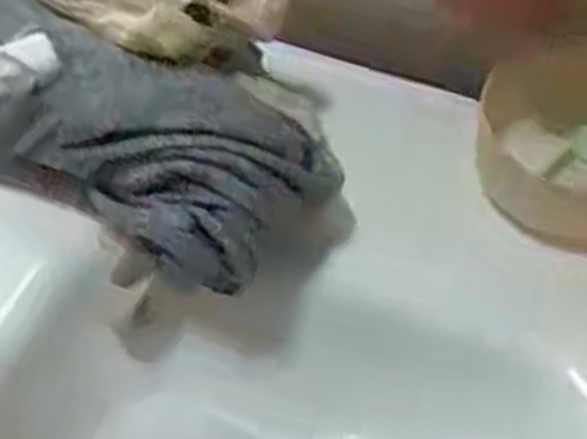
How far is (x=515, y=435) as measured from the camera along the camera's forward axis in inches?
19.84

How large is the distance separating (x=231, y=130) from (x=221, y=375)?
0.14 meters

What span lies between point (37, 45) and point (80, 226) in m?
0.09

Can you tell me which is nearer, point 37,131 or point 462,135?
point 37,131

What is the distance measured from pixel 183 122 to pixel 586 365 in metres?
0.23

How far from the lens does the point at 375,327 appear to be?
1.670 feet

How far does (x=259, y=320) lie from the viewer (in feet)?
1.71

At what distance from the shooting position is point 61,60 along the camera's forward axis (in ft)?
1.60

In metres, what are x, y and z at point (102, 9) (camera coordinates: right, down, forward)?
(-0.095, -0.104, 0.489)

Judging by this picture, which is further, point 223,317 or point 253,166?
point 223,317

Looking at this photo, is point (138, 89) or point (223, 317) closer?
point (138, 89)

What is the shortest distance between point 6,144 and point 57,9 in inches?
2.87

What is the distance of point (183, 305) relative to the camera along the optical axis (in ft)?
1.72

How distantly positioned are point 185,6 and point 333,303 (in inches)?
6.54

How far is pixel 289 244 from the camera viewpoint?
493mm

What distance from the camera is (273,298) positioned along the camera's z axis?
0.51 m

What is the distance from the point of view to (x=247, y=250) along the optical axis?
497 mm

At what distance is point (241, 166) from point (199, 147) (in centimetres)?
2.2

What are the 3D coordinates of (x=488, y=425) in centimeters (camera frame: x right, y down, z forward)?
(10.0, 10.5, 50.8)

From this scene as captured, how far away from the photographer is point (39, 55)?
1.599ft

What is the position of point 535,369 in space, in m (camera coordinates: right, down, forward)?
(0.121, 0.075, 0.493)
